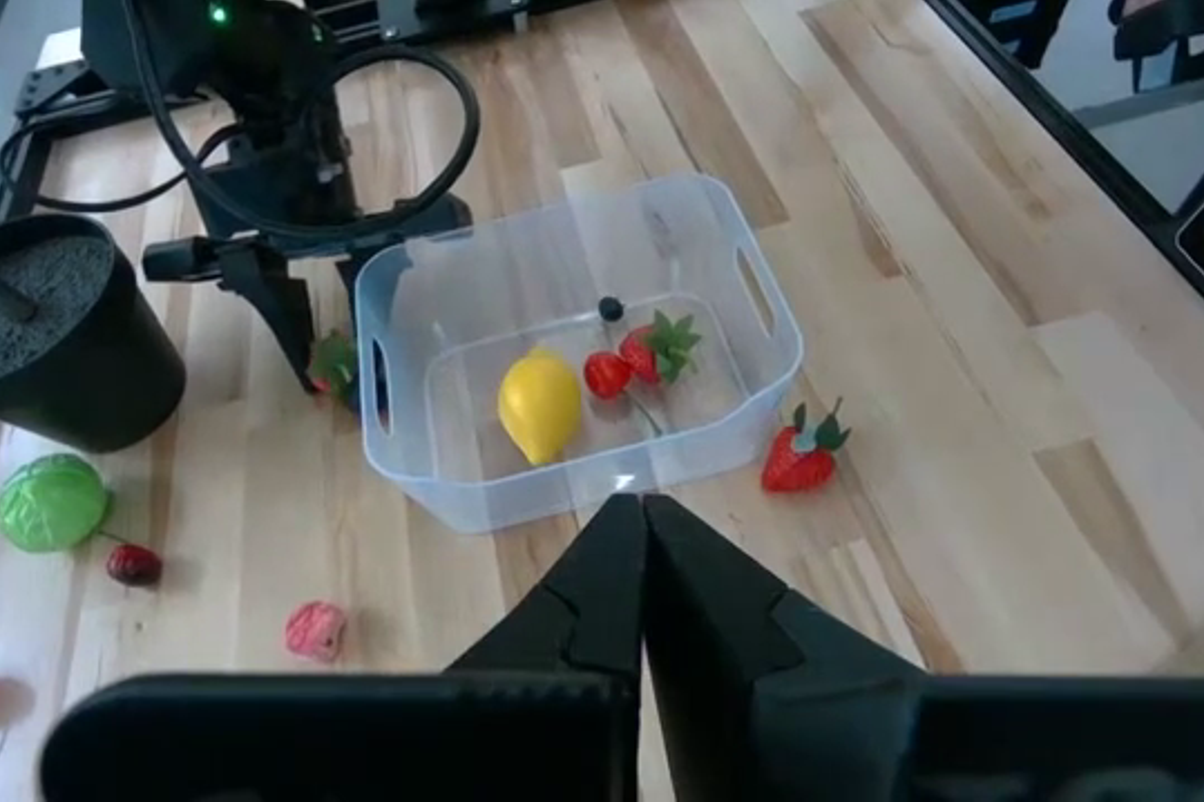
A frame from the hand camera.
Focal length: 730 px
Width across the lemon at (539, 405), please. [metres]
0.044 metres

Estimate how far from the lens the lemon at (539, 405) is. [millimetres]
358 millimetres

